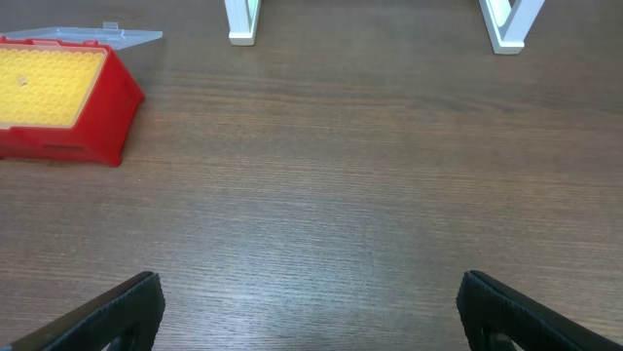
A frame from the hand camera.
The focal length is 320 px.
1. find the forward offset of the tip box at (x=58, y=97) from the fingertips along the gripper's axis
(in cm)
16.7 cm from the fingertips.
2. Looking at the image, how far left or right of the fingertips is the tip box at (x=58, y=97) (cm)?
Something like 19.7 cm to the left.
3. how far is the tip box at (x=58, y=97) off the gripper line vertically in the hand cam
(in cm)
You need 1.2 cm up.
